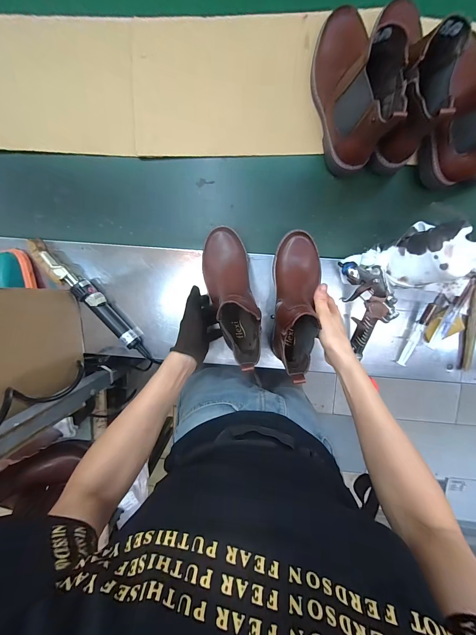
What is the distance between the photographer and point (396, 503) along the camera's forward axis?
309 mm

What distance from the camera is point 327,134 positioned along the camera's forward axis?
492mm

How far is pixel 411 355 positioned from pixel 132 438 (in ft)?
1.71

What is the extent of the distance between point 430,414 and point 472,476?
0.43 m

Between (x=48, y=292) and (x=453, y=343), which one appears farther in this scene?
(x=453, y=343)

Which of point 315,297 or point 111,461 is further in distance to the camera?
point 315,297

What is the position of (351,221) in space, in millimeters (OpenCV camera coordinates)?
(243, -206, 568)

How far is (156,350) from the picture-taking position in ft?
1.86

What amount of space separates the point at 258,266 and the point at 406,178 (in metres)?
0.34

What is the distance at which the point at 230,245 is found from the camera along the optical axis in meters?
0.48

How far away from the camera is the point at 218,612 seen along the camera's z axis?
0.15 m

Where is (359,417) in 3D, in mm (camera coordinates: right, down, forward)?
(167, 138, 365)

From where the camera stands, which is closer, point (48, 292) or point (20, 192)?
point (48, 292)

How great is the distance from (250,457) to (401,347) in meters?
0.39

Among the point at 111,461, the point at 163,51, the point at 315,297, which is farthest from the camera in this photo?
the point at 163,51

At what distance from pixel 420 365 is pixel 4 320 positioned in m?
0.75

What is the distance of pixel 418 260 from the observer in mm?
397

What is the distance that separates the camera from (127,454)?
345 mm

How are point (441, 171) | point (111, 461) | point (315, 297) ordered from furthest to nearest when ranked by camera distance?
point (441, 171)
point (315, 297)
point (111, 461)

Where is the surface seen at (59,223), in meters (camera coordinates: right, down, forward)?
(-0.391, -0.207, 0.581)

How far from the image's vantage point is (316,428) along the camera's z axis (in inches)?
16.74

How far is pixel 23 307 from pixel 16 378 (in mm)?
118

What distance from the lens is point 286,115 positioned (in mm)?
539
